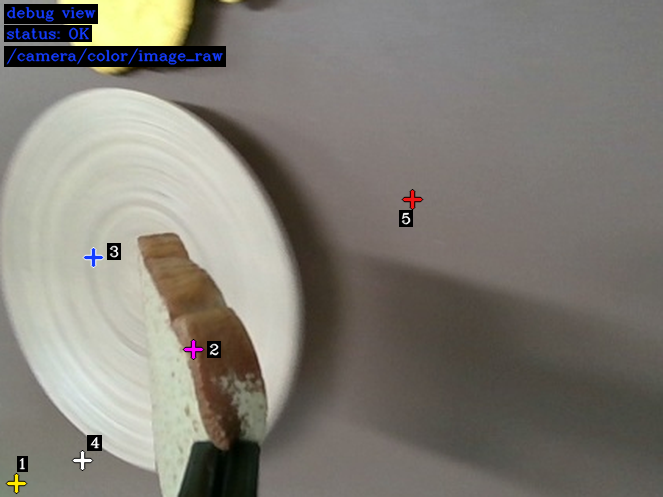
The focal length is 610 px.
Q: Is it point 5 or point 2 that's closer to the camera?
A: Point 2
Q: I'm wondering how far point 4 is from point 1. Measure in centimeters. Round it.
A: About 13 centimeters
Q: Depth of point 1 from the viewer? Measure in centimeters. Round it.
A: About 63 centimeters
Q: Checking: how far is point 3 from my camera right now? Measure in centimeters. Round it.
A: About 48 centimeters
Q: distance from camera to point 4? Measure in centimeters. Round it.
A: About 57 centimeters
